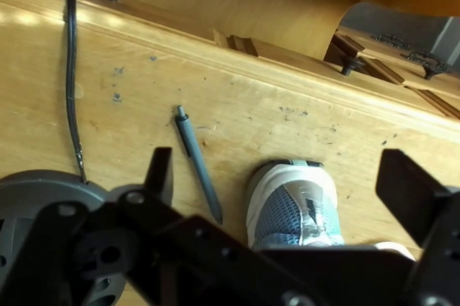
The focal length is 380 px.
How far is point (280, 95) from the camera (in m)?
0.343
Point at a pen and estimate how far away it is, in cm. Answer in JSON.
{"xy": [181, 119], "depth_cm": 34.5}
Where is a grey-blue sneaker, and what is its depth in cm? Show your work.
Pixel: (290, 190)
Endpoints: (247, 206), (336, 201)
Size in pixels = √((336 − 247)² + (206 − 201)²) = 89 px
Actual size ≈ 8.2 cm
Depth = focal length × actual size ÷ size in pixels = 380 × 8.2 ÷ 89 = 35.0 cm
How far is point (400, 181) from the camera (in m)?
0.141
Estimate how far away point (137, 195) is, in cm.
11.5
